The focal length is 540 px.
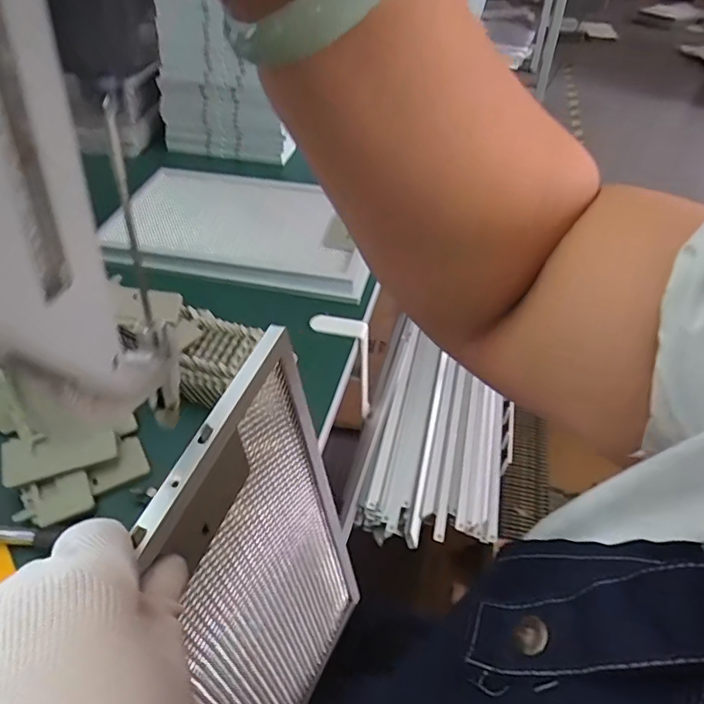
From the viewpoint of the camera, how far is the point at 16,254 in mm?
117

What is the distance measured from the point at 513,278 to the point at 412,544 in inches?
15.84

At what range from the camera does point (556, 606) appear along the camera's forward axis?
201 millimetres

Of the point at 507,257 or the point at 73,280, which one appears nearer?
the point at 73,280

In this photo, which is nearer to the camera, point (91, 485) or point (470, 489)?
point (91, 485)

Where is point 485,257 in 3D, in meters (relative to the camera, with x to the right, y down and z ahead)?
(0.059, -0.041, 0.240)

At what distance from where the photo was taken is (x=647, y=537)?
19.5 cm

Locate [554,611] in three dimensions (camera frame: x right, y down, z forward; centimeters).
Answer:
(7.5, 9.6, 20.1)

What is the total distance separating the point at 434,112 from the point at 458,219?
47 mm

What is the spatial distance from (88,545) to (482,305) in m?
0.19

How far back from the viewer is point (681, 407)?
197mm

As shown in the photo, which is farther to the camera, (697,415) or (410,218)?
(410,218)

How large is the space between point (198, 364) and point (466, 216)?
340 mm

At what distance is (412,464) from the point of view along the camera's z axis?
24.90 inches

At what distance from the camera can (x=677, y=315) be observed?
19.5 cm

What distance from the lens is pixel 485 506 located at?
0.62 metres

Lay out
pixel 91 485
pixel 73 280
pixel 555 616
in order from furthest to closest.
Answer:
pixel 91 485 > pixel 555 616 > pixel 73 280

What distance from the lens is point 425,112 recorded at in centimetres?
19.7

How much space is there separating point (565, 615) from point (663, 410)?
0.274 feet

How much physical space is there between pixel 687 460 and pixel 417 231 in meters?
0.14

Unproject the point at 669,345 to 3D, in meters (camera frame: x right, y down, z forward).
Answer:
(0.113, -0.002, 0.195)

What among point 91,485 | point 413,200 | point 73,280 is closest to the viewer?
point 73,280

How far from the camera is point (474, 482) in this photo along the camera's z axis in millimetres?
614
